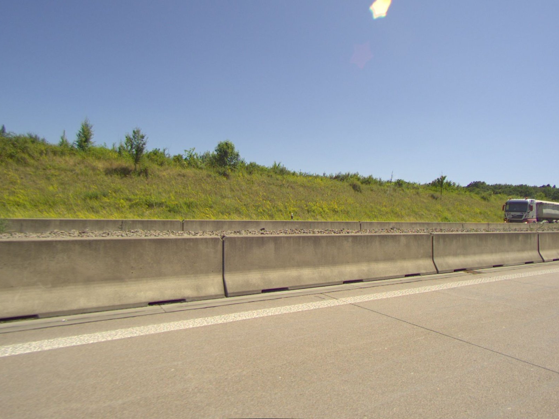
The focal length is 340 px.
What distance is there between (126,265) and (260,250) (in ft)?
7.78

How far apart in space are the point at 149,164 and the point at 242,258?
28.5 m

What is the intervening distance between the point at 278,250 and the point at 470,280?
181 inches

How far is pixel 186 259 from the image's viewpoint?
568cm

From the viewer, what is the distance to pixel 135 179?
2997cm

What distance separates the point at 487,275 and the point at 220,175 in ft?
99.2

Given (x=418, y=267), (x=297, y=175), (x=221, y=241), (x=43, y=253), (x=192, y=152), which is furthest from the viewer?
(x=297, y=175)

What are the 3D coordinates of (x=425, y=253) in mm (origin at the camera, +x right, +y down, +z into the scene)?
(3824, 1110, 9186)

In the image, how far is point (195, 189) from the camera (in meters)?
32.2

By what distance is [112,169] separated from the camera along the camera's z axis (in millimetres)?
29956

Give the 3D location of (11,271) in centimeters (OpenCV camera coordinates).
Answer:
(-351, 78, 437)

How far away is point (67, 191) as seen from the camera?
25.5 m

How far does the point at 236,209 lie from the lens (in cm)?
3166

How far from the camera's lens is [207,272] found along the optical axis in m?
5.85

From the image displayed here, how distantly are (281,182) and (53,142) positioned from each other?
2259 centimetres

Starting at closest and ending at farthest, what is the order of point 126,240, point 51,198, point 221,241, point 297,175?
point 126,240 → point 221,241 → point 51,198 → point 297,175

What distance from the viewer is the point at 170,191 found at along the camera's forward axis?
29.7 meters

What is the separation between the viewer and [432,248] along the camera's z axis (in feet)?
30.7

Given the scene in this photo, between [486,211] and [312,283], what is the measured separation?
63.3 metres

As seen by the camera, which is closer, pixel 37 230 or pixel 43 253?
pixel 43 253

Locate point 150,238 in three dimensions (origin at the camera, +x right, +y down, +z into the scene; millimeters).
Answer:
(-2055, 445, 5399)

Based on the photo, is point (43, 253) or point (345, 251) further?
point (345, 251)

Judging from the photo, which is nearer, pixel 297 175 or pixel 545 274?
pixel 545 274
